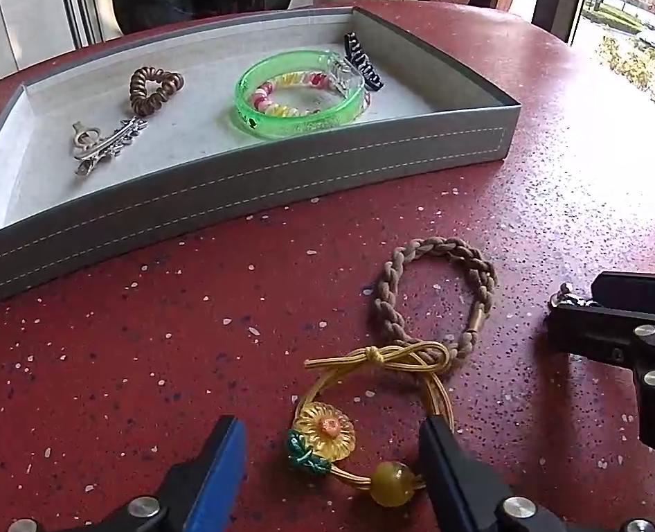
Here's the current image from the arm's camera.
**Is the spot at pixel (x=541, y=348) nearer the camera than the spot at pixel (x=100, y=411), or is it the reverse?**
the spot at pixel (x=100, y=411)

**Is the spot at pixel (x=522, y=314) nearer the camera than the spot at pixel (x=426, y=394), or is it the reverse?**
the spot at pixel (x=426, y=394)

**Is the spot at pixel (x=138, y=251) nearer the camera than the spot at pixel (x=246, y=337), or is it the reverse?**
the spot at pixel (x=246, y=337)

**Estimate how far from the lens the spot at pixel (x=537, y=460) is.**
4.6 inches

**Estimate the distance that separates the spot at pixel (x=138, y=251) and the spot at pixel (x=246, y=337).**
2.7 inches

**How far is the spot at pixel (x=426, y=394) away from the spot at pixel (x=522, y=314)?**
2.2 inches

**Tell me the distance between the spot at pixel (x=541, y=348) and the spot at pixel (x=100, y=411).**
6.4 inches

